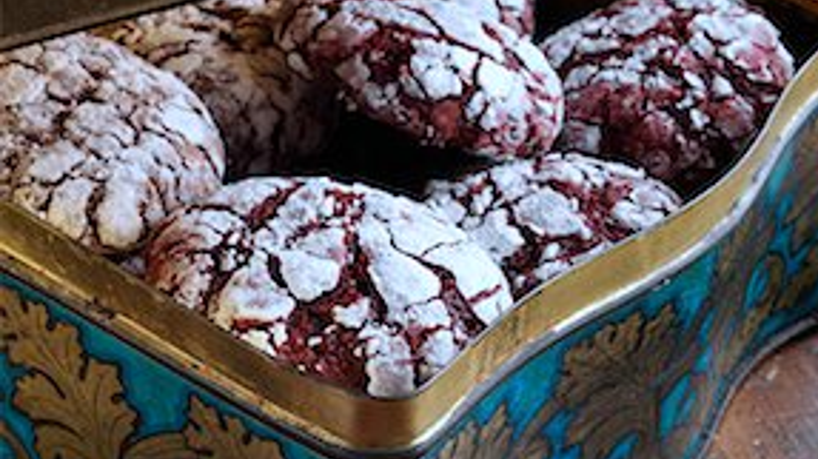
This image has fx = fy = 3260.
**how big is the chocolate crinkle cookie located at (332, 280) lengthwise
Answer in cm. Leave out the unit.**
6.3

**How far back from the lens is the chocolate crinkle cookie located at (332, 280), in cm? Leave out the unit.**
58.1

